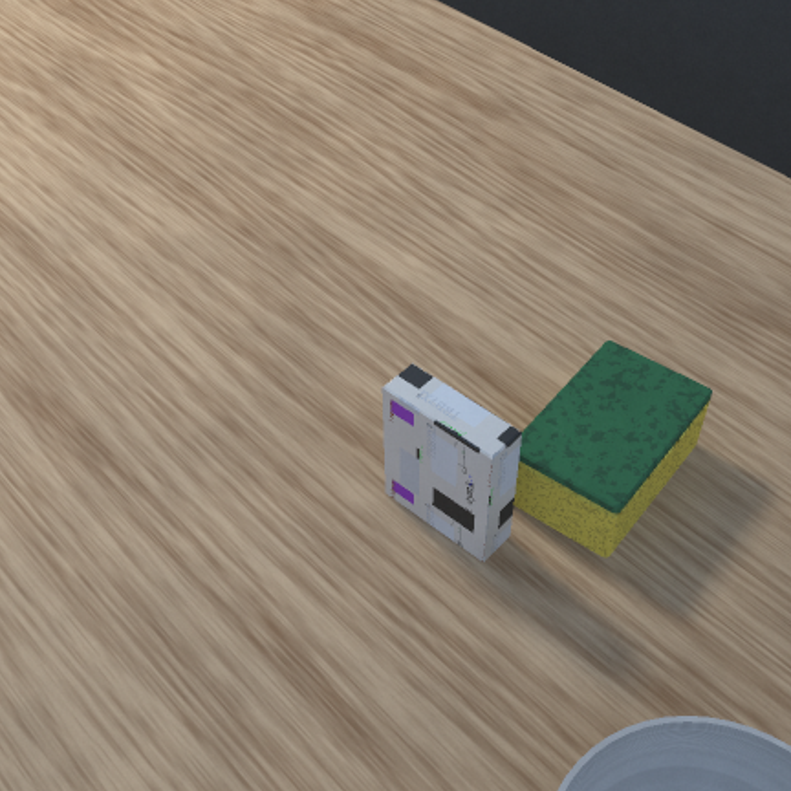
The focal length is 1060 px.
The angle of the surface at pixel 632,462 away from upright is 90°.
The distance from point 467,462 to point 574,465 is 2 inches.
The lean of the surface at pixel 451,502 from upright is 0°.
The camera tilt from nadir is 43°.
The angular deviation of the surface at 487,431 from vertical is 90°.
